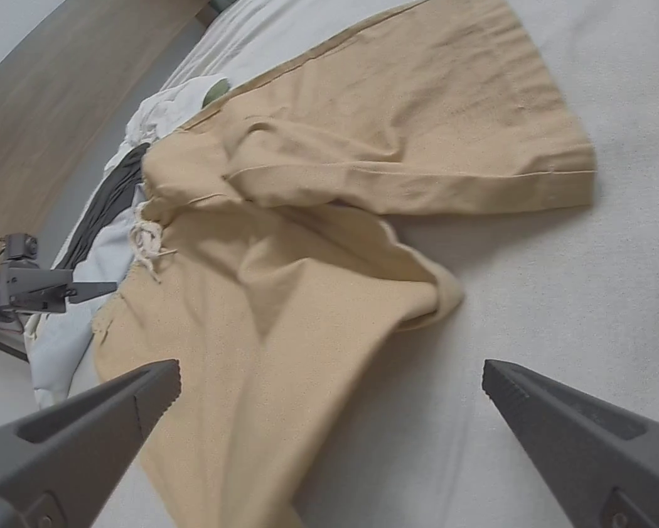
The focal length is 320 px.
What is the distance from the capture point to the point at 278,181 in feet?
0.45

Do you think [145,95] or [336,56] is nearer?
[336,56]

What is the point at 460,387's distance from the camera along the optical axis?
0.12m

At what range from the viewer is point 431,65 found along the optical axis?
0.18 meters

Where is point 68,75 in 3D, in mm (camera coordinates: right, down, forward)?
(-827, -546, 731)

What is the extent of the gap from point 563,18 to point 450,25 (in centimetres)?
8.2

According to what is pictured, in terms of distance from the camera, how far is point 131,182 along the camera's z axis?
467 mm

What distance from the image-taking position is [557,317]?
0.10 meters

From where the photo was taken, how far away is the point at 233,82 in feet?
1.52

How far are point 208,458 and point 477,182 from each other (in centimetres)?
20.6

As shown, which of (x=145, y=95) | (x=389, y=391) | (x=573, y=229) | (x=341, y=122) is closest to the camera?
(x=573, y=229)

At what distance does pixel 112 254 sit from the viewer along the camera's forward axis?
0.42 meters

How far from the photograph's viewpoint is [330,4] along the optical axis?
1.193 feet

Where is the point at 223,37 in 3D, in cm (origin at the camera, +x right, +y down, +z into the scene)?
(-27.8, -57.0, 68.6)

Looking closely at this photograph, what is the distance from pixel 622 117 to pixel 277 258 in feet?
0.57

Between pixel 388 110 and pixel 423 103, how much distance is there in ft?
0.08

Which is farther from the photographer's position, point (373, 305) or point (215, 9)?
point (215, 9)

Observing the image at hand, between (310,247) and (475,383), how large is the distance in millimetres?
93

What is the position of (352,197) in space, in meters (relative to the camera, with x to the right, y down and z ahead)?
(0.009, -0.027, 0.132)

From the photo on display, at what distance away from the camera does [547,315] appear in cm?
10.6

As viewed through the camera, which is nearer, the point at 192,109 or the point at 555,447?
the point at 555,447

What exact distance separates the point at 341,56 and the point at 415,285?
0.26 m

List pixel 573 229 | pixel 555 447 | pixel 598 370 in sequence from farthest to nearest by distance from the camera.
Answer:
pixel 573 229 > pixel 598 370 > pixel 555 447
